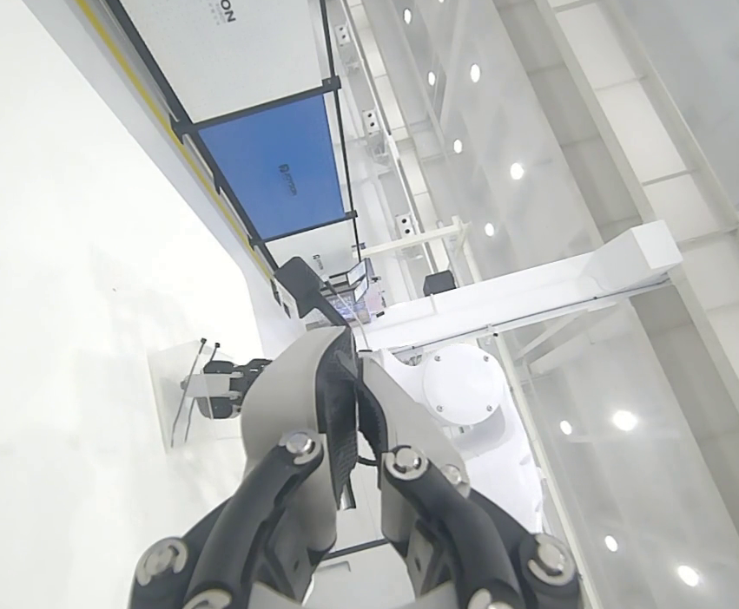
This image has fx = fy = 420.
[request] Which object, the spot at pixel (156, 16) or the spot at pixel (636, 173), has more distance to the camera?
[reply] the spot at pixel (636, 173)
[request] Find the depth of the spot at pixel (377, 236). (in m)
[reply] 5.26 m
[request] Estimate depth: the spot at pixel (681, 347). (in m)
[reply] 2.96 m
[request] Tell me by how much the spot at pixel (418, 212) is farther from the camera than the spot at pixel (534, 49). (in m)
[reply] 1.59 m
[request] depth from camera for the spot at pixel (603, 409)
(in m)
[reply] 3.78 m
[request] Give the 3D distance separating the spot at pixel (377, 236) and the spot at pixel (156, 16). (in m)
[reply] 3.68 m
